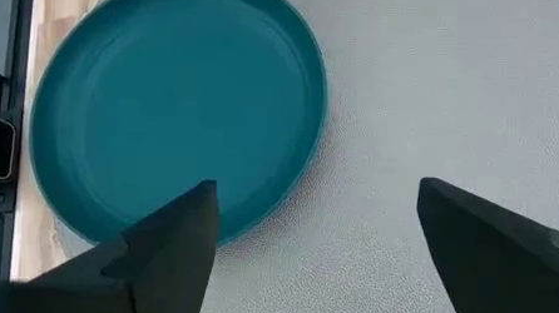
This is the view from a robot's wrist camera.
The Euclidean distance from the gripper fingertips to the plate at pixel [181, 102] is 7.7 inches.
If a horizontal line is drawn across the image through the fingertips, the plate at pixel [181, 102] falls above it.
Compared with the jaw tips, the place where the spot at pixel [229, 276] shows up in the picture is lower.
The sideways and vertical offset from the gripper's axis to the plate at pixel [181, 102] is 3.1 inches left and 1.2 inches down.
